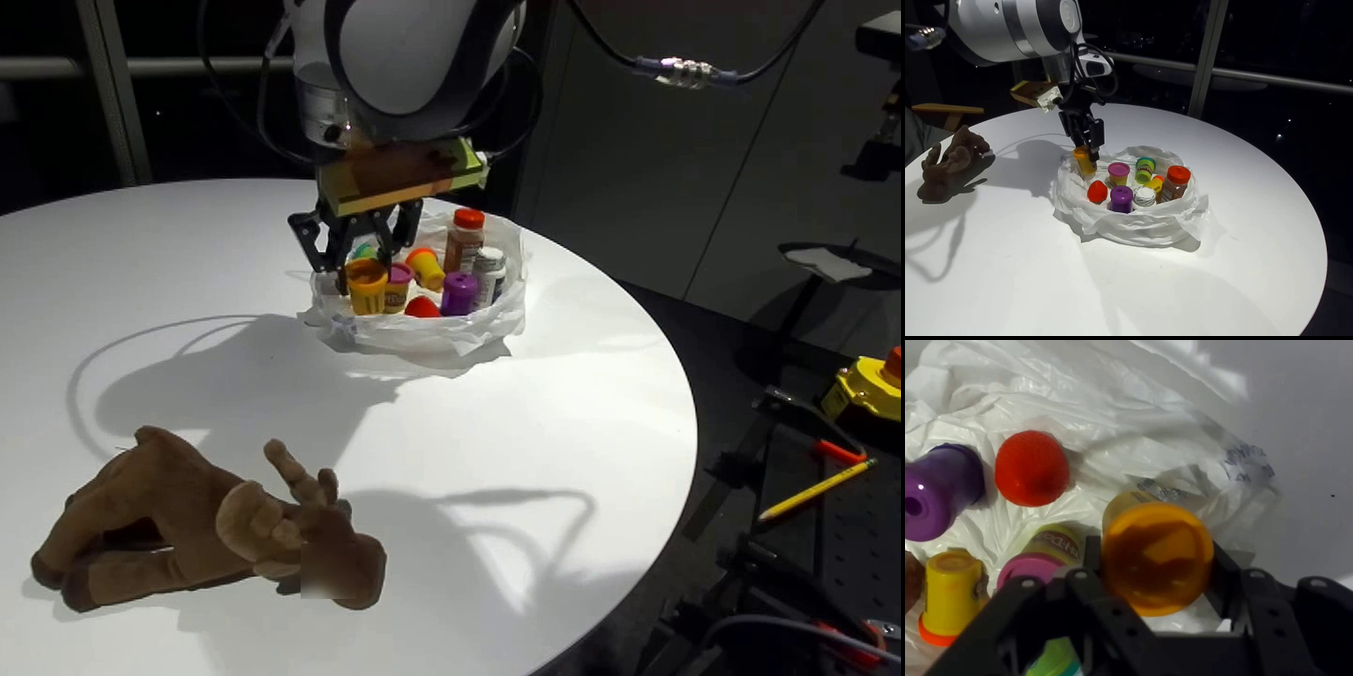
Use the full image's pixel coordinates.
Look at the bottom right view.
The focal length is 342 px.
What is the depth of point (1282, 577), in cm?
23.9
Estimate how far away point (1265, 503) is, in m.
0.16
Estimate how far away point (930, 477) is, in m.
0.18
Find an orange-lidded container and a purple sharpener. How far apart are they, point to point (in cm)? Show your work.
Orange-lidded container: pixel (1157, 559), depth ≈ 14.3 cm
Purple sharpener: pixel (926, 494), depth ≈ 18.2 cm
Difference across the image ≈ 11.8 cm
Depth difference = 18.2 - 14.3 = 3.9 cm
Straight-line distance = √(difference across the image² + depth difference²) = √(11.8² + 3.9²) = 12.4 cm
